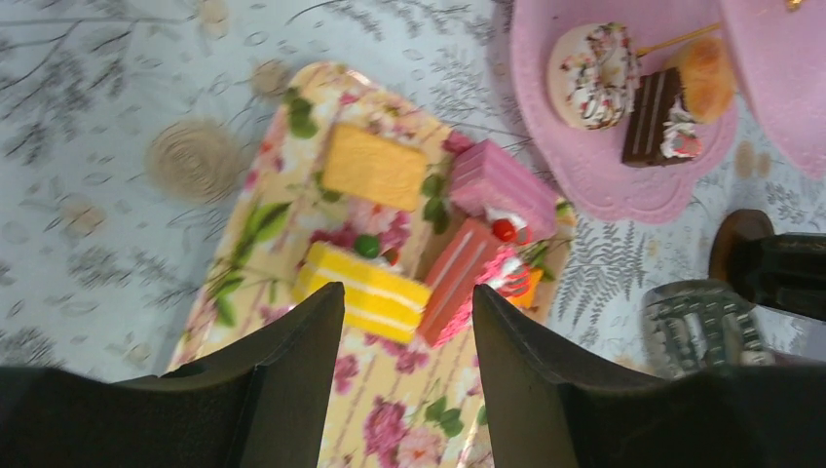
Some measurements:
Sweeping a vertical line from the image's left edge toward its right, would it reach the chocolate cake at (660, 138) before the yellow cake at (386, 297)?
no
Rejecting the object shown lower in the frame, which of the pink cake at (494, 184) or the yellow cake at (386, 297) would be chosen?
the pink cake
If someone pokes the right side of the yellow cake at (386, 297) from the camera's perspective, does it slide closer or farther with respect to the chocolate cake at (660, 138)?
farther
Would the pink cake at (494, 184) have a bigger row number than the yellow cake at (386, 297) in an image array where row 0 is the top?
no
